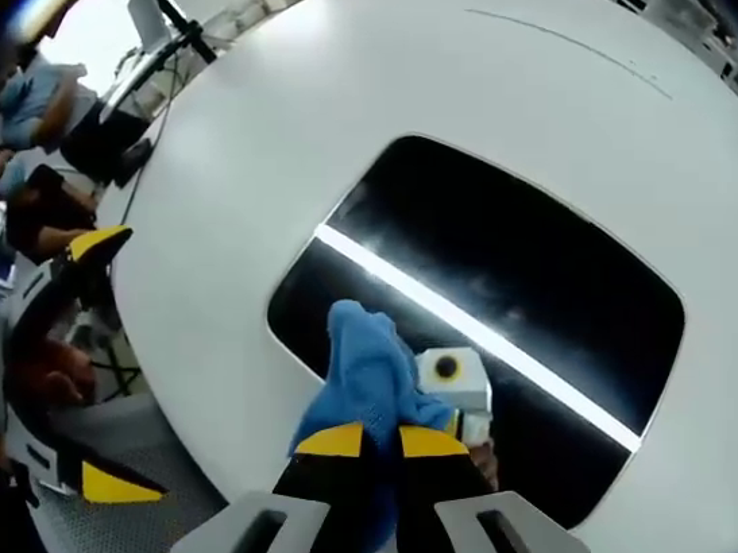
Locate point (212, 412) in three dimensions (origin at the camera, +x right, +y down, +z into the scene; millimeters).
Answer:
(-109, 92, 159)

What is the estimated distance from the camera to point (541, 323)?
4.78 inches

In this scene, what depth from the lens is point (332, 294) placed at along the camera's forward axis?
155 mm

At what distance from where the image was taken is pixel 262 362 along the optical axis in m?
0.160

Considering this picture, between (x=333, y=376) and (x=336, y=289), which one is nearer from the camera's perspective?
(x=333, y=376)

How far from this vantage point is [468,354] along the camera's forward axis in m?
0.124

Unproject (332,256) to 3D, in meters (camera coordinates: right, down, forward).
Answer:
(-0.021, -0.011, 0.163)

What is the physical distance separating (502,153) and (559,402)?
6.03 inches

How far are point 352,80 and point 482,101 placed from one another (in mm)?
124

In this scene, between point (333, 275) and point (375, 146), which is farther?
point (375, 146)

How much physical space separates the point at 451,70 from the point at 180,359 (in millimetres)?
334

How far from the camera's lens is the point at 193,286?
19.6 cm

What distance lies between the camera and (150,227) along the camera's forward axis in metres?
0.248

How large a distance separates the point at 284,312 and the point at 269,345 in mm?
24

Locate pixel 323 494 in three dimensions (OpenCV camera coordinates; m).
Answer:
(-0.012, 0.057, 0.058)

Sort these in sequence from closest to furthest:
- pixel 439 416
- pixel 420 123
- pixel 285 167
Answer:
pixel 439 416, pixel 420 123, pixel 285 167

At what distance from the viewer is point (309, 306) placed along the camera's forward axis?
15.7 cm

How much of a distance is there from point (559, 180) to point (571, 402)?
0.435 ft

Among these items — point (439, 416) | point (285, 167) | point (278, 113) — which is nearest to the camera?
point (439, 416)

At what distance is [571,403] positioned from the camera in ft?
0.340

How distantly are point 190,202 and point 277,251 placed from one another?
0.136 metres

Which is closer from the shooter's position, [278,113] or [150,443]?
[150,443]

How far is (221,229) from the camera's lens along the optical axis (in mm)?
205
